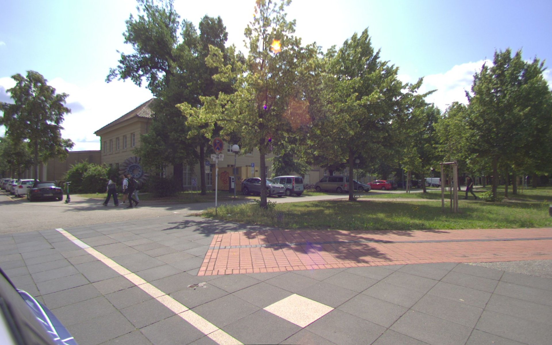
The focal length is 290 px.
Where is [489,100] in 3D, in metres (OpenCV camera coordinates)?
(11.79, -3.72, 15.51)

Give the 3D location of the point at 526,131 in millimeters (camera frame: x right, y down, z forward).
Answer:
(13226, -2035, 14867)

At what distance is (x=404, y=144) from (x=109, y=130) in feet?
116

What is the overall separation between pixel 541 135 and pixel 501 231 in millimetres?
11348

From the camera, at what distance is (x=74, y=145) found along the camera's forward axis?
2424 cm

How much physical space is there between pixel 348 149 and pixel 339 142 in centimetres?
314

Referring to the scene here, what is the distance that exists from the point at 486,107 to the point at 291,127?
11.7m

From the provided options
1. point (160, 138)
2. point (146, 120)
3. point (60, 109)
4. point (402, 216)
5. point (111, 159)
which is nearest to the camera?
point (402, 216)

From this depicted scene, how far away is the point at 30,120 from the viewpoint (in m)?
20.8

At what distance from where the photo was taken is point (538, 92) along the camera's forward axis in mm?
15342

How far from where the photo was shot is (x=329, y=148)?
11.4m

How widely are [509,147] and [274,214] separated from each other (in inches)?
569

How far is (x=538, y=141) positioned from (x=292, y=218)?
1511 cm

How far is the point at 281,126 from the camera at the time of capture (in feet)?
35.9

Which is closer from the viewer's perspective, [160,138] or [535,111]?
[535,111]

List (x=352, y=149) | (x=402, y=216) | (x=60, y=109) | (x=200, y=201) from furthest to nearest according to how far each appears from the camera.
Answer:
(x=60, y=109) → (x=200, y=201) → (x=352, y=149) → (x=402, y=216)

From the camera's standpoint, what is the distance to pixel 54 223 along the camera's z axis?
9.65 meters

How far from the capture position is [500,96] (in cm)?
1682

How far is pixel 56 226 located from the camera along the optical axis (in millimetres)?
9191

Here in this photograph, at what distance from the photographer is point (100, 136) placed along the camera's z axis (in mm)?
39522

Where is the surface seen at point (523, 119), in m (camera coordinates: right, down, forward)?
(13.08, -2.63, 14.88)

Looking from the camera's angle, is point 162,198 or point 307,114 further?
point 162,198

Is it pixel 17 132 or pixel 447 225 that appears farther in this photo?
pixel 17 132
